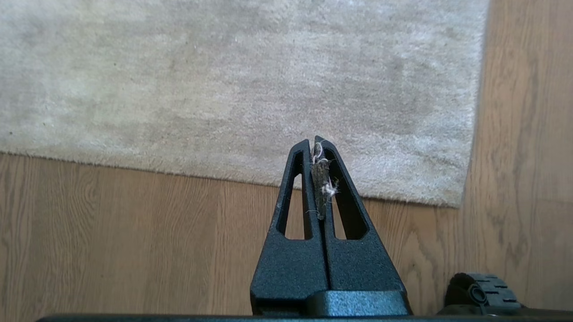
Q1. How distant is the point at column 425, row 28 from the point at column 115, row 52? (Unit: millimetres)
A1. 640 mm

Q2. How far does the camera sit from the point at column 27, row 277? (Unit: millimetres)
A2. 620 mm

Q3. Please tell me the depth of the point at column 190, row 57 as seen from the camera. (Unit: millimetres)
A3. 599 mm

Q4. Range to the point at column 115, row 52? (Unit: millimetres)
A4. 603 mm

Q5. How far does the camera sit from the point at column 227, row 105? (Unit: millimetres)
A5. 594 mm

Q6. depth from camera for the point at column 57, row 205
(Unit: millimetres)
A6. 618 mm

